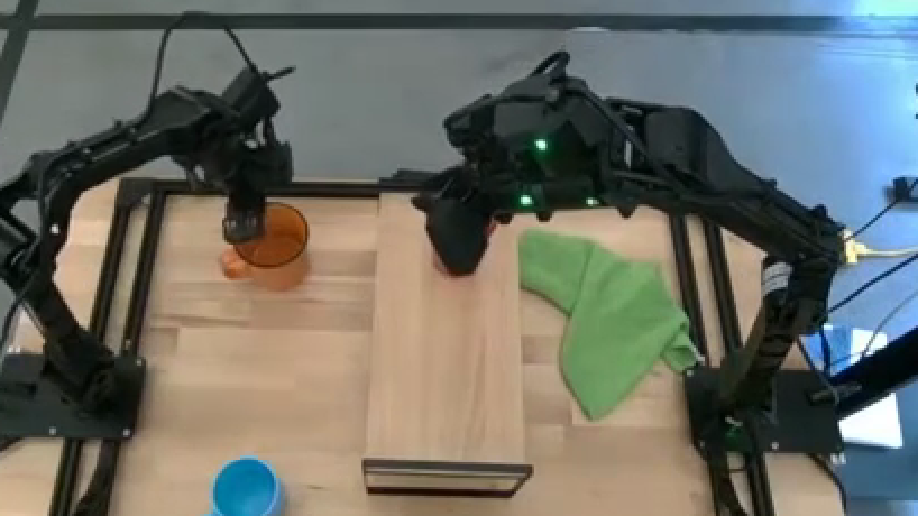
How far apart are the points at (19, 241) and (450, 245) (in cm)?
42.5
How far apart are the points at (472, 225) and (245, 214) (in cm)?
44.4
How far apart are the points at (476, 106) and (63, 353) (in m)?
0.593
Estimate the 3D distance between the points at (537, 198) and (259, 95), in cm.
44.7
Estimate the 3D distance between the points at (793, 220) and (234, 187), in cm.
67.3
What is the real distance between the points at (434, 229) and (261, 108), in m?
0.409
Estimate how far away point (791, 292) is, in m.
0.661
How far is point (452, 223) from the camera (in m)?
0.611
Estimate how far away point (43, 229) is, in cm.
70.1
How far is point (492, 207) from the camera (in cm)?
65.4
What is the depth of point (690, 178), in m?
0.542
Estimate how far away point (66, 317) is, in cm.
83.9
